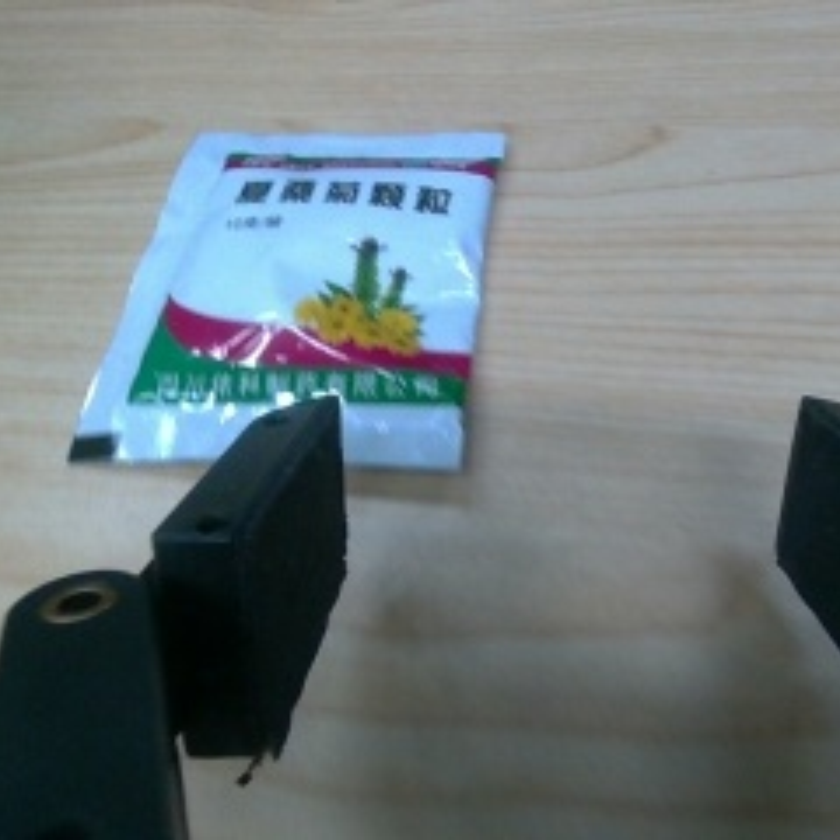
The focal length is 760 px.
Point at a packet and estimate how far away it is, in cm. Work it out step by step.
Location: (306, 288)
Opposite edges: (131, 294), (477, 301)
Size in pixels = √((477 − 131)² + (301 − 294)²) = 346 px
Real size ≈ 6.9 cm
Depth = focal length × real size / size in pixels = 760 × 6.9 / 346 = 15.2 cm
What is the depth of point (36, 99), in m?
0.189
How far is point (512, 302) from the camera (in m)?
0.144
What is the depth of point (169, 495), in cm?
12.7
